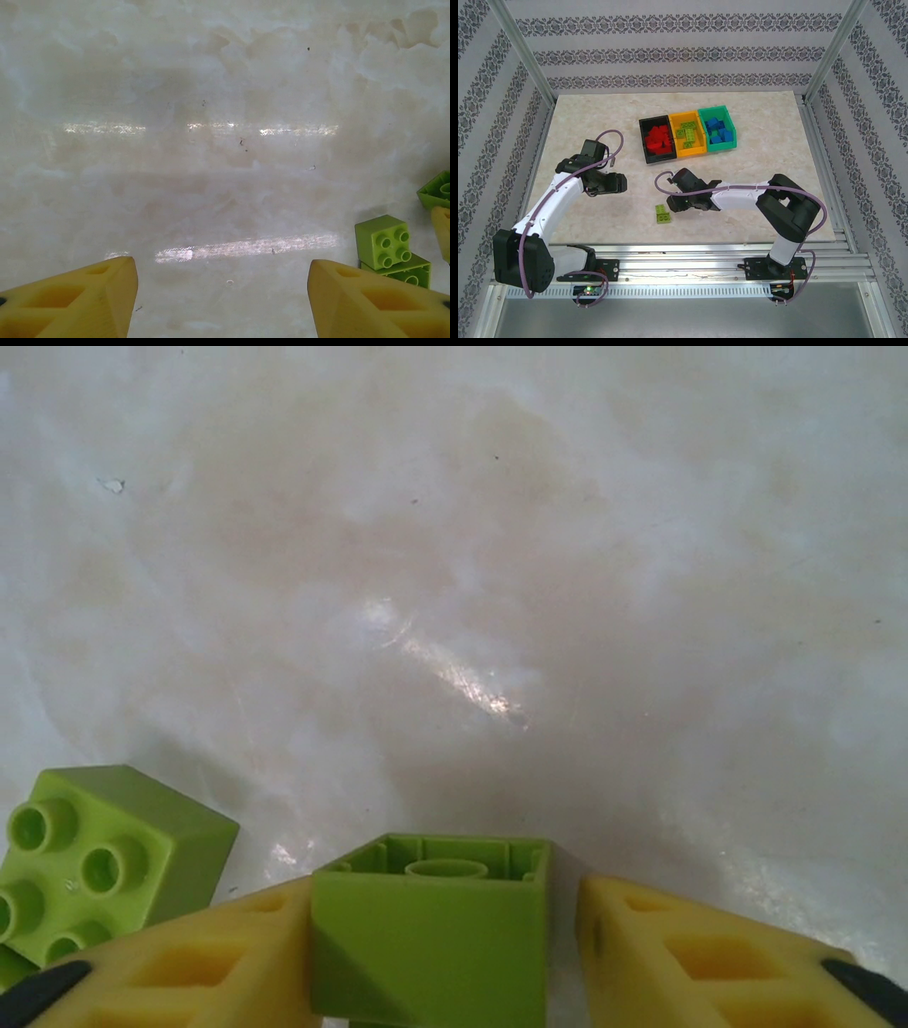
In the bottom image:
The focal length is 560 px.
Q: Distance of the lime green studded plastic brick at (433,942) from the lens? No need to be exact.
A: 7 centimeters
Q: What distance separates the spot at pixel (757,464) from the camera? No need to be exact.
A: 10 centimeters
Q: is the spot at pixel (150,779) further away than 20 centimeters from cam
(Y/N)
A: N
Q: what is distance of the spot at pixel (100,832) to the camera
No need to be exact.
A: 10 centimeters
